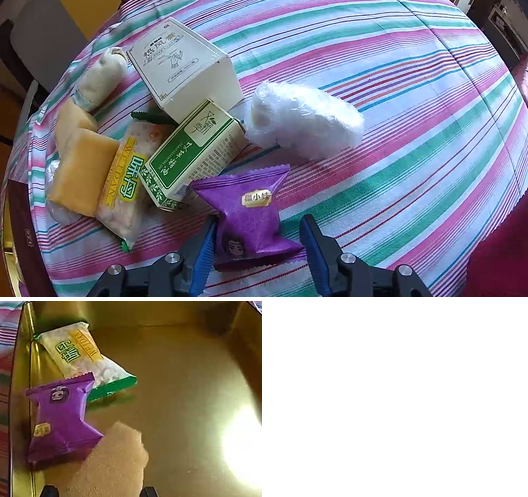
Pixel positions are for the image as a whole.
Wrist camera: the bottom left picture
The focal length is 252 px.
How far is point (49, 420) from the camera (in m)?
0.171
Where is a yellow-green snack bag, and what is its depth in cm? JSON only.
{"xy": [79, 357], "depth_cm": 21.4}
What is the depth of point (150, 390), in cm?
22.8
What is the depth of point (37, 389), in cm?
19.1
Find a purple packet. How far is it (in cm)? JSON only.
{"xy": [58, 422], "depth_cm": 16.9}
